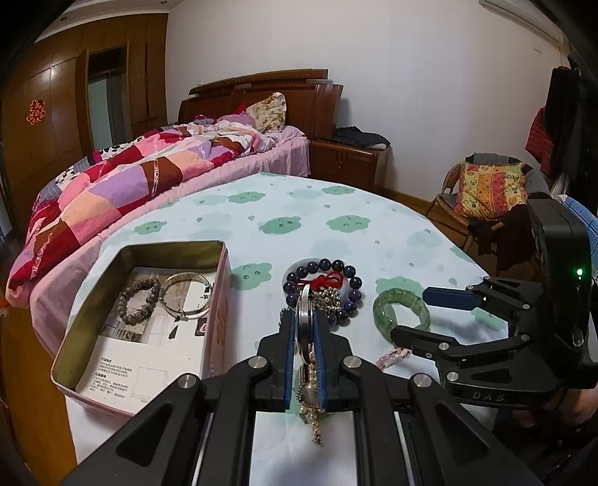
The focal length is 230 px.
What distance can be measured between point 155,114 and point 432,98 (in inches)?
135.59

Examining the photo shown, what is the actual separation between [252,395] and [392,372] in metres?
0.152

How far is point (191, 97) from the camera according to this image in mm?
2207

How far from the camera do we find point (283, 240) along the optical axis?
0.321 m

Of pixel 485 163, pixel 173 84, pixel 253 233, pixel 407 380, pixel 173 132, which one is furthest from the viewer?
pixel 173 84

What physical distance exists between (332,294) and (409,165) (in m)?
1.812

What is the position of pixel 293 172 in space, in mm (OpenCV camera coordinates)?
(-52, -582, 1506)

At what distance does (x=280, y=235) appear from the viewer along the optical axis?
0.329 meters

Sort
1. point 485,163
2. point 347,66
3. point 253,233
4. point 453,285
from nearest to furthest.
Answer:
point 453,285, point 253,233, point 485,163, point 347,66

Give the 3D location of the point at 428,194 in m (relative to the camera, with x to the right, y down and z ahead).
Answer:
(1.063, -0.525, 1.664)

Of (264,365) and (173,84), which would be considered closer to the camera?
(264,365)

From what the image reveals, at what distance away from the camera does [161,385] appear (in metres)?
0.144

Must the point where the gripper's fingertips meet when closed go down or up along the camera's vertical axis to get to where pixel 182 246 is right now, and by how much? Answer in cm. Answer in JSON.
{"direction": "up", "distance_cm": 4.8}

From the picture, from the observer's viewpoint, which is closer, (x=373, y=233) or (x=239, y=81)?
(x=373, y=233)

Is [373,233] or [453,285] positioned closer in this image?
[453,285]

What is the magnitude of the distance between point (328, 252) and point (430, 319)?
0.155m

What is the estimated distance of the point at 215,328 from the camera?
0.166 meters

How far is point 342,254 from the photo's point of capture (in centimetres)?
30.0

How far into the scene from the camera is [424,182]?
1636 mm

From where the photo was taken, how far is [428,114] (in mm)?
1308

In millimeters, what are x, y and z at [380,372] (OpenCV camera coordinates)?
(28, 40, 70)

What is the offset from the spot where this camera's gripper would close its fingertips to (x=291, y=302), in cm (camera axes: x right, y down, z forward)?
(-0.9, 0.6, 8.0)

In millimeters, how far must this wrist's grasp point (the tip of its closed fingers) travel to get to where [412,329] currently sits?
83

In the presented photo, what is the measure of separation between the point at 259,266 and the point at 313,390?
0.185 meters

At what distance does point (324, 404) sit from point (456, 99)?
1989mm

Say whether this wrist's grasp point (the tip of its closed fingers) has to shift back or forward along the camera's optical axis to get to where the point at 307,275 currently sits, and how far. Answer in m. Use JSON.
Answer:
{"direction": "forward", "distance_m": 0.118}

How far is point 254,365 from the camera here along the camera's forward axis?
7.5 cm
